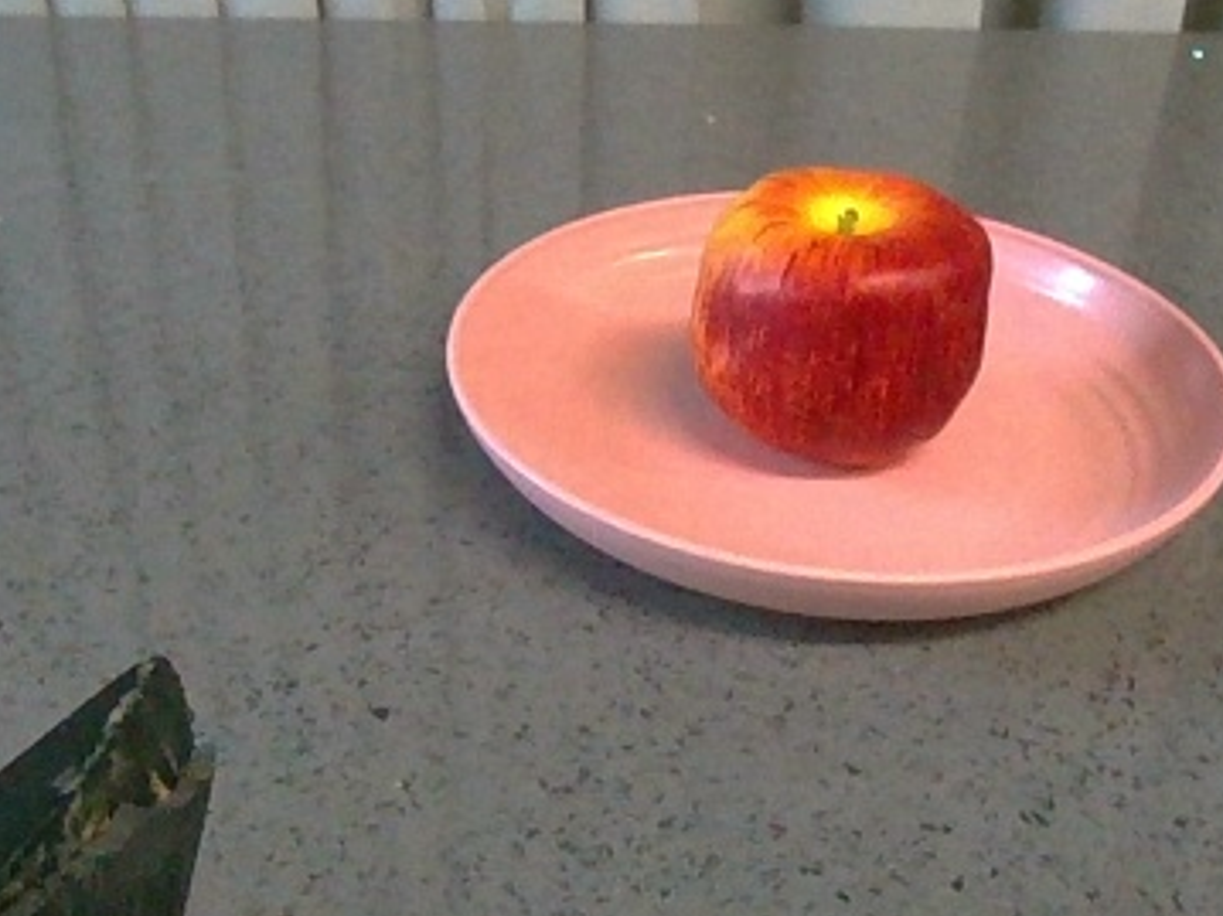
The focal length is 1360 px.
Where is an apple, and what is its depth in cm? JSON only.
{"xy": [839, 301], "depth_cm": 29.7}
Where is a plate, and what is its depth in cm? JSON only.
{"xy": [1098, 430], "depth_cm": 34.9}
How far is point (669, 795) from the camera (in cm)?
24.8
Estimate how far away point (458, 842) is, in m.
0.238
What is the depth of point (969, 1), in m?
0.717
